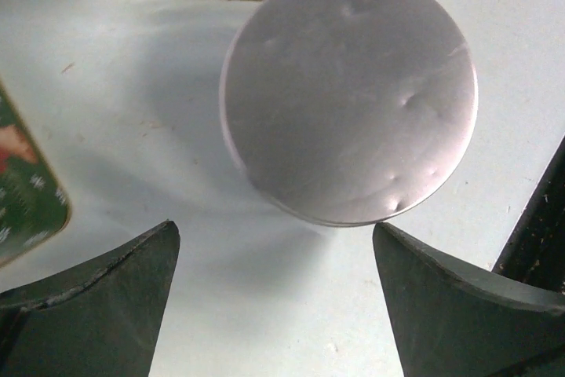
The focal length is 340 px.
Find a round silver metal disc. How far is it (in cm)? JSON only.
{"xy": [348, 82], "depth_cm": 10.6}
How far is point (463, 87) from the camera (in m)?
0.105
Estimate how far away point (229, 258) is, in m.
0.173
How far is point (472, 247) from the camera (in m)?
0.168
